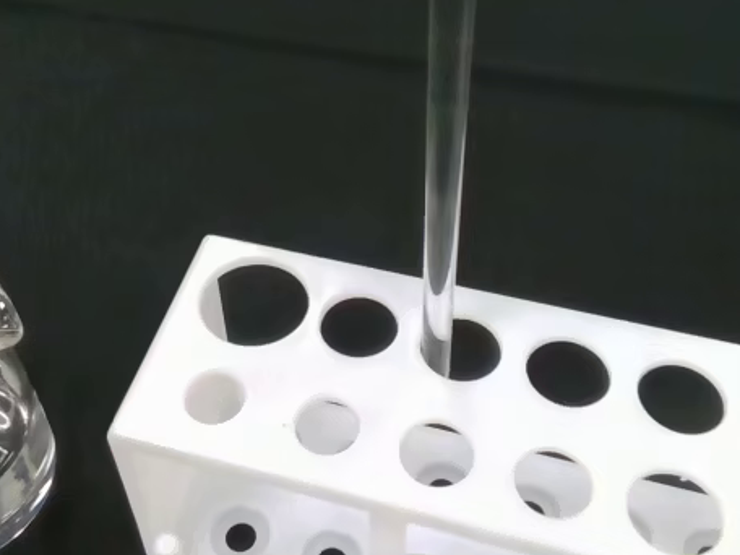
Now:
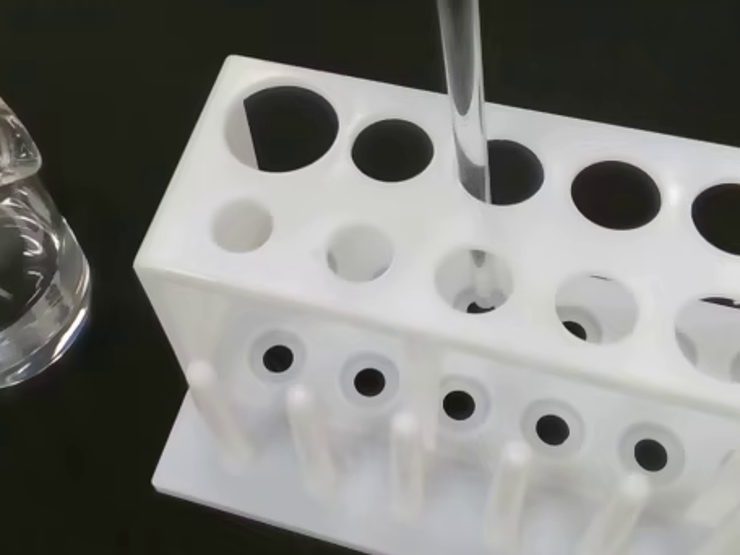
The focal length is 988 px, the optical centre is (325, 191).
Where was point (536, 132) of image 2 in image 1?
[495, 313]
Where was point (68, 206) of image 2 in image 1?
[40, 381]
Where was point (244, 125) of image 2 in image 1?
[217, 300]
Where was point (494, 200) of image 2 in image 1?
[452, 375]
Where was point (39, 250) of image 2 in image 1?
[7, 424]
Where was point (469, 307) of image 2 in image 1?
[433, 481]
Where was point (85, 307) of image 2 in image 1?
[48, 484]
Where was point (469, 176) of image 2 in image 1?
[431, 352]
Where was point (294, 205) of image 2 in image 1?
[265, 377]
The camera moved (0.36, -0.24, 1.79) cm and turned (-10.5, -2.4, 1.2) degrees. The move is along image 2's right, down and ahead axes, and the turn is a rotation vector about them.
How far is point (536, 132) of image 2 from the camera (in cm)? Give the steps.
In image 1: (495, 313)
Lens distortion: small
Without the rotation = (495, 313) rotated by (10.5, 2.4, -1.2) degrees = (538, 127)
Shift in y = 127 - 132 = -5 px, too small to triangulate
Depth by eye ≈ 26.0 cm
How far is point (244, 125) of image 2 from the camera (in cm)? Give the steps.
In image 1: (217, 300)
Lens distortion: small
Without the rotation = (217, 300) rotated by (10.5, 2.4, -1.2) degrees = (260, 120)
Shift in x = 260 - 244 = 16 px
Pixels from centre = 260 - 325 = -65 px
Depth = (focal length · move right - pixels from centre · move ahead) / shift = (988 · 0.36 - (-65) · 1.79) / 16 = (355.68 - (-116.35)) / 16 = 472.03 / 16 = 29.5 cm
